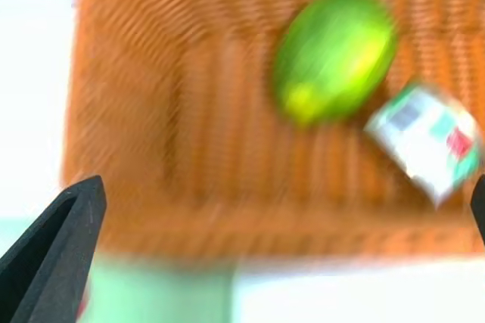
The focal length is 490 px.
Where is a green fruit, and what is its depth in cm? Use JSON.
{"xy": [340, 41], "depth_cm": 26.8}
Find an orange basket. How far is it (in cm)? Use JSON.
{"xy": [235, 187], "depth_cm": 33.0}
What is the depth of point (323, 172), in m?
0.324
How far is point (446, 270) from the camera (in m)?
0.313
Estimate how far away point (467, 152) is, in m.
0.259
